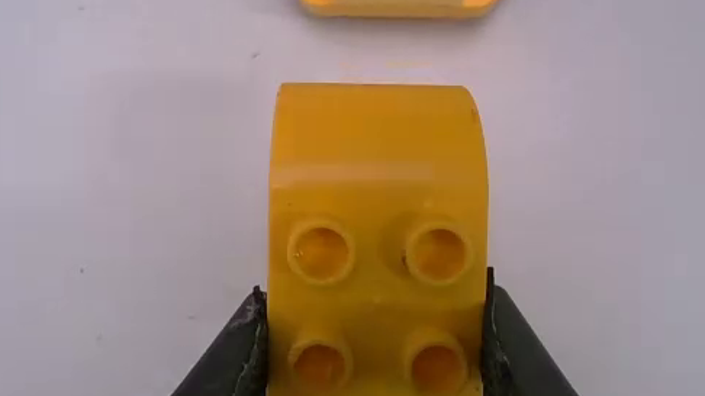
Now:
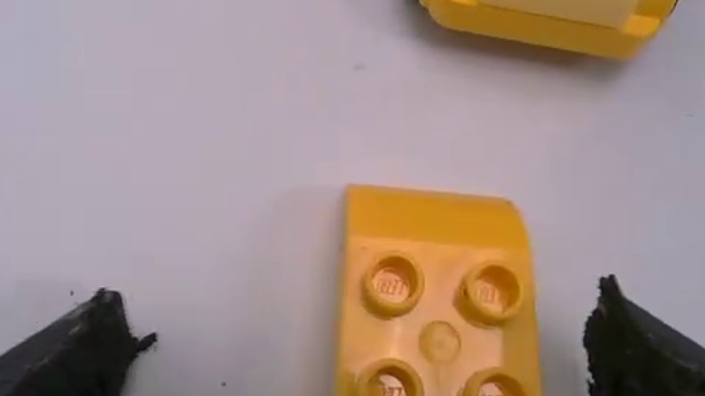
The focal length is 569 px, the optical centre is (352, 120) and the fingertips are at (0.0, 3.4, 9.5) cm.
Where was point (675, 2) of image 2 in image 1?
out of view
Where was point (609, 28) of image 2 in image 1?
[450, 5]
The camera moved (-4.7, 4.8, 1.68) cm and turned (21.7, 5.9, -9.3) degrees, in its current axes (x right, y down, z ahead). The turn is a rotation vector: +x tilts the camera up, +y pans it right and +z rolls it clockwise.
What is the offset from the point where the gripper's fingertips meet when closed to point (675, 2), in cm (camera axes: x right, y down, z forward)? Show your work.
Match in image 1: out of view, so can't triangulate
Depth by eye ≈ 12.5 cm
Right of the camera = (x - centre x) * depth / focal length = (675 - 352) * 12.5 / 569 = 7.1 cm
Down from the camera = (y - centre y) * depth / focal length = (2 - 120) * 12.5 / 569 = -2.6 cm
Offset = (right, down, depth) - fingertips = (7.1, -2.6, 12.5) - (0.0, 3.4, 9.5) = (7.1, -6.0, 3.0) cm
Between the fingers? no
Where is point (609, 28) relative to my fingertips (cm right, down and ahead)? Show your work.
Match in image 1: (450, 5)
Lens distortion: small
With the camera's turn undone = (450, 5) rotated by (-21.7, -5.9, 9.3) degrees = (390, 235)
Disparity in x = 390 - 609 = -219 px
Pixels from centre = 390 - 352 = 38 px
Depth = (focal length * move right - pixels from centre * move ahead) / disparity = (569 * (-4.7) - 38 * 1.68) / (-219) = (-2674.3 - 63.84) / (-219) = -2738.14 / (-219) = 12.5 cm
Right of the camera = (x - centre x) * depth / focal length = (609 - 352) * 12.5 / 569 = 5.6 cm
Down from the camera = (y - centre y) * depth / focal length = (28 - 120) * 12.5 / 569 = -2.0 cm
Offset = (right, down, depth) - fingertips = (5.6, -2.0, 12.5) - (0.0, 3.4, 9.5) = (5.6, -5.4, 3.0) cm
Between the fingers? no
